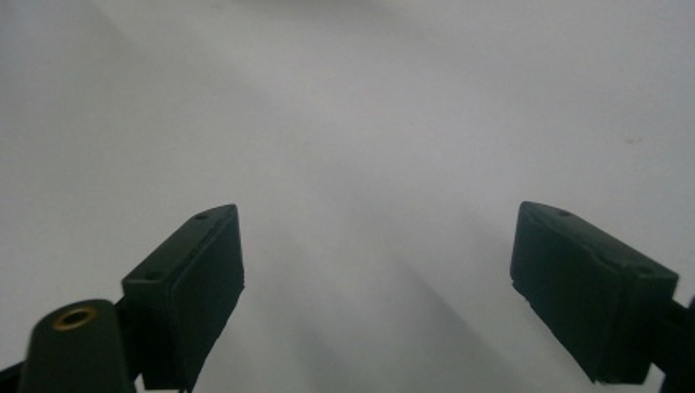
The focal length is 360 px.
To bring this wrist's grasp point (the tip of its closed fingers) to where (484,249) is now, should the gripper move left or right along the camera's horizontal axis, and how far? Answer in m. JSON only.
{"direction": "right", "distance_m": 0.044}

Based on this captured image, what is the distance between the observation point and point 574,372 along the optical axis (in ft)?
0.37

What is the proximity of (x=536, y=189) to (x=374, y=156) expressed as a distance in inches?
2.75

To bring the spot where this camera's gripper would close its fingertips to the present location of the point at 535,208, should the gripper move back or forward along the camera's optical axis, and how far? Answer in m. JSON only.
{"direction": "back", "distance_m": 0.024}

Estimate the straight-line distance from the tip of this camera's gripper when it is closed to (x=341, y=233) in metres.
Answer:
0.03

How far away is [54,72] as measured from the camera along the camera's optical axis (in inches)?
7.85

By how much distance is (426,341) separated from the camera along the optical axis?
118 millimetres

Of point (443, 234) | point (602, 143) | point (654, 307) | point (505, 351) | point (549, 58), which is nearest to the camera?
point (654, 307)

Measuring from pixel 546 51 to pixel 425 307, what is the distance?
16.2 cm

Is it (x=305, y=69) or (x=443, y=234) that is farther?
(x=305, y=69)

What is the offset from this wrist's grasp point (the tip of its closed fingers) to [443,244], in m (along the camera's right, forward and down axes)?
(0.028, 0.024, 0.010)

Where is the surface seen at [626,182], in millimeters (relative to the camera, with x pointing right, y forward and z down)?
(119, 149, -6)

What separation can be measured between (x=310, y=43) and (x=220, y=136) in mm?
80

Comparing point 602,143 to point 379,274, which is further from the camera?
point 602,143

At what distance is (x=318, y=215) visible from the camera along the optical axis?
0.14m

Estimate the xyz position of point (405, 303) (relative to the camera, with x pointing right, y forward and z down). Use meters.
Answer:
(0.021, 0.125, 0.037)

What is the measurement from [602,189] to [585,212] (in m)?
0.01

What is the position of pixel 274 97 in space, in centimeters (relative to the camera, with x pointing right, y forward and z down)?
(-3.7, 18.3, -5.2)

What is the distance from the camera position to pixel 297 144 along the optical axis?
0.17 m

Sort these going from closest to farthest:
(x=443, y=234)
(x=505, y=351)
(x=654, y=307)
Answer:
(x=654, y=307)
(x=505, y=351)
(x=443, y=234)

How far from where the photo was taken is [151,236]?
14.3 centimetres

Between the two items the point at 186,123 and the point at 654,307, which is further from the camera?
the point at 186,123

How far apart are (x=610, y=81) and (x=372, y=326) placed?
0.18 metres

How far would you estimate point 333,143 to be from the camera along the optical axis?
165mm

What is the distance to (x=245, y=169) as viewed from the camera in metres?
0.16

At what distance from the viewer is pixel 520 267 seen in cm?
9.2
